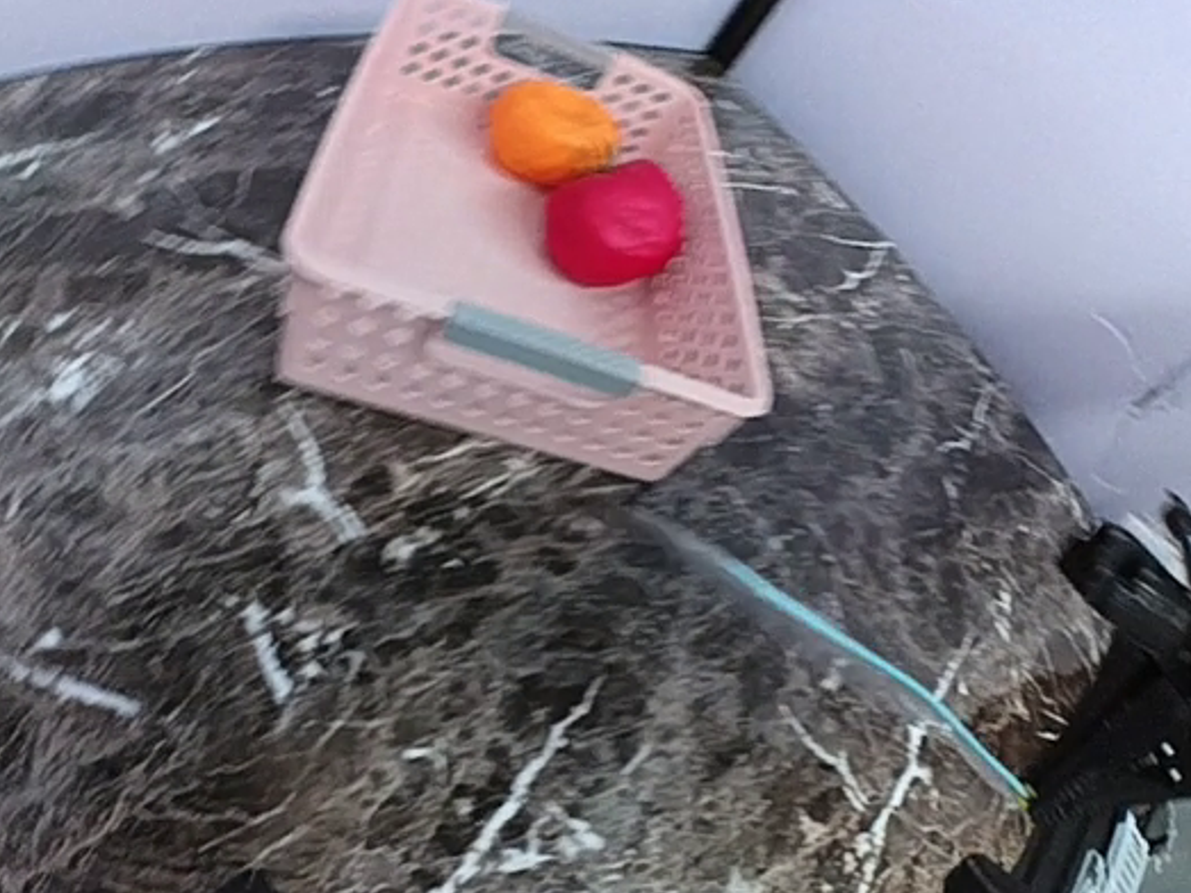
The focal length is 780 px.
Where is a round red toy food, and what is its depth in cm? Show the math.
Pixel: (613, 222)
Edge pixels: (548, 246), (682, 208)
Apparent size = √((682 - 548)² + (246 - 208)²) = 139 px
Actual size ≈ 7.6 cm
Distance from the camera = focal length × actual size / apparent size = 780 × 7.6 / 139 = 42.6 cm
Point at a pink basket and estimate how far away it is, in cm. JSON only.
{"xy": [426, 308], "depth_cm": 26.8}
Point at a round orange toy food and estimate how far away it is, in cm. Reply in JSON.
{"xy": [554, 135], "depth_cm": 42.6}
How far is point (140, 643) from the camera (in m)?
0.242
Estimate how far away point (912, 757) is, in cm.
38.4
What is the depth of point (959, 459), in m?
0.561
